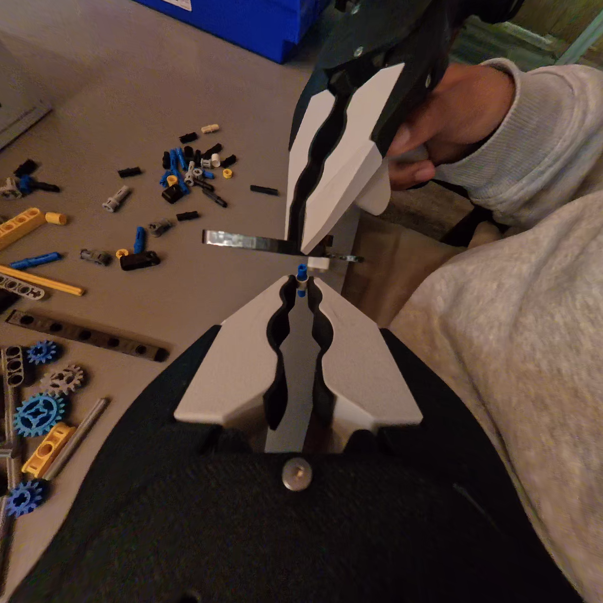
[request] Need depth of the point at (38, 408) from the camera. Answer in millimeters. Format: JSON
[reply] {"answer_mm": 130}
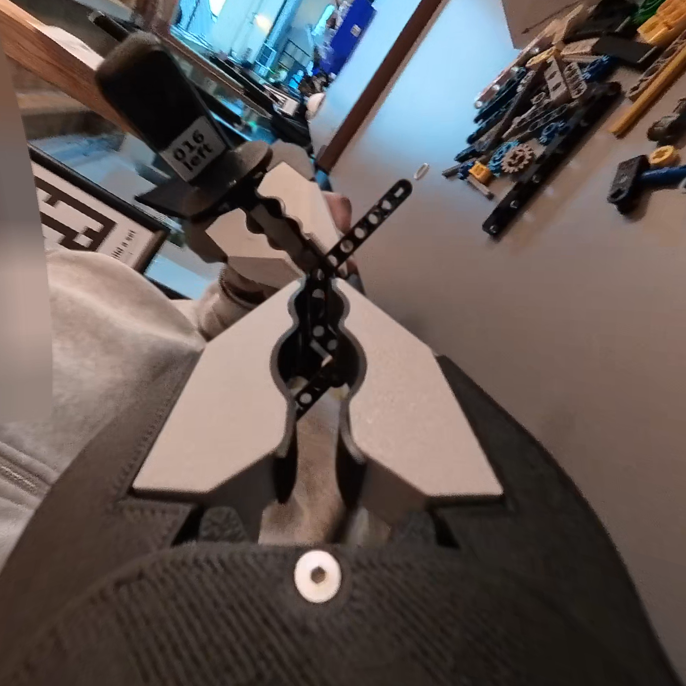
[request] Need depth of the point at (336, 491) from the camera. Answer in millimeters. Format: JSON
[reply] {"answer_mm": 217}
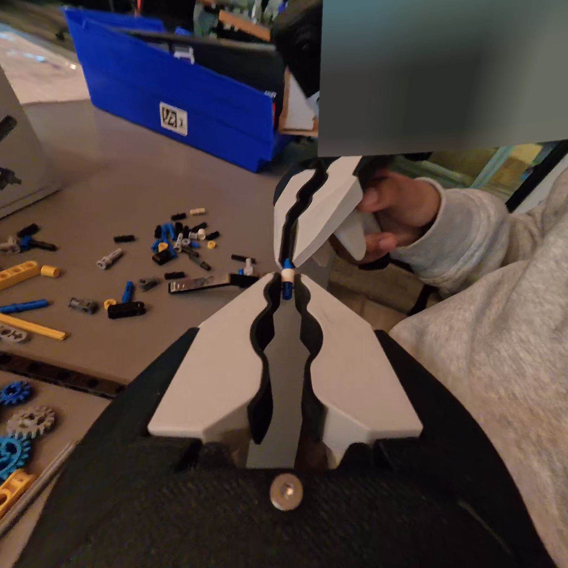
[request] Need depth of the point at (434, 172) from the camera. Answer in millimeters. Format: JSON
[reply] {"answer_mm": 3746}
